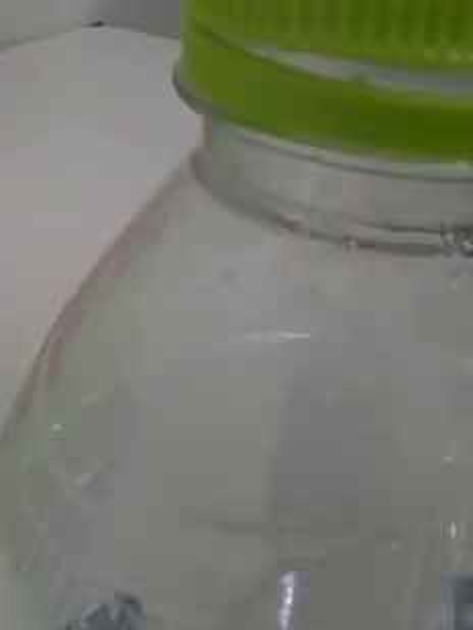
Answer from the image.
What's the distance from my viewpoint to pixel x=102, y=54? approx. 0.765m
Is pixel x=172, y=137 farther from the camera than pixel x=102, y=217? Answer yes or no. yes
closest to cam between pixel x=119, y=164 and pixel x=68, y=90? pixel x=119, y=164
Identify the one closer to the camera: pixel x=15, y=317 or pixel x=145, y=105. pixel x=15, y=317
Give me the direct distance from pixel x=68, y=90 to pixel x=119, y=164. approx. 0.152m
